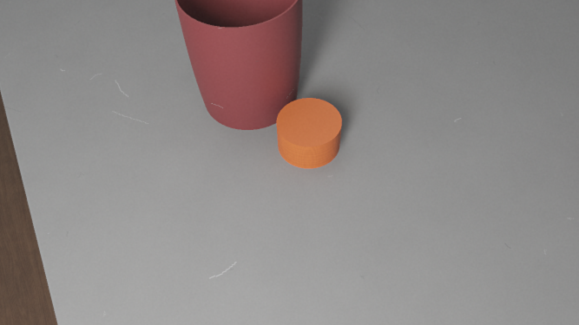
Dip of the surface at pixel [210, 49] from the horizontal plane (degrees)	89 degrees
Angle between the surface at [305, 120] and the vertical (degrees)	90 degrees
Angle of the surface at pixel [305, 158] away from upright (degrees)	0 degrees
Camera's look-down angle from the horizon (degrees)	52 degrees
